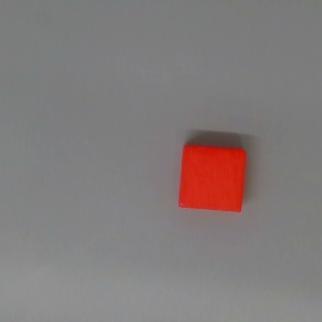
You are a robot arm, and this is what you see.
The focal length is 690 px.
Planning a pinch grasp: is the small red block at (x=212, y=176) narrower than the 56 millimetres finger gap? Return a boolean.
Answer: True
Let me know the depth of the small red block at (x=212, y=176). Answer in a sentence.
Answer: From the lens, the small red block at (x=212, y=176) is about 481 millimetres away.
